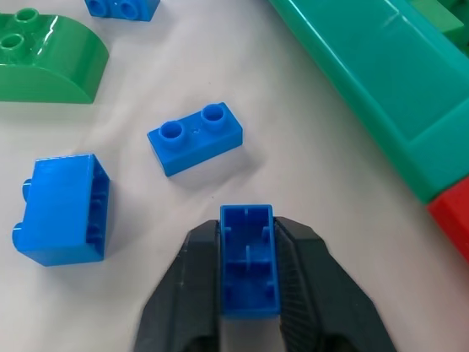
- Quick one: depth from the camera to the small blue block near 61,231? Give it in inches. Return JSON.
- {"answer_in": 3.7}
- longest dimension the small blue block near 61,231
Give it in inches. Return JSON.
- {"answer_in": 1.3}
